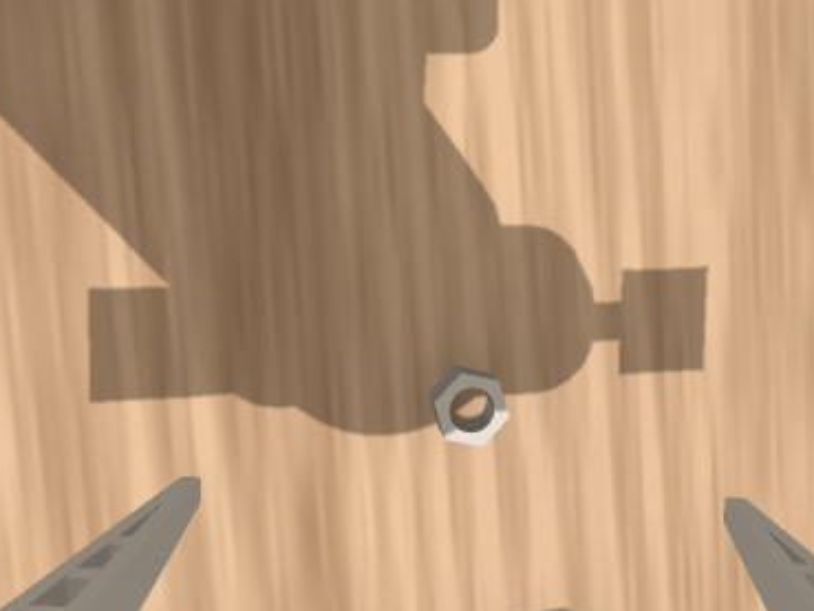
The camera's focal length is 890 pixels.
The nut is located 54 mm from the end effector's fingertips.
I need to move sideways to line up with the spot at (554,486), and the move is 23 mm to the right.
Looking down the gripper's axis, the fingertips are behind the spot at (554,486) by 62 mm.
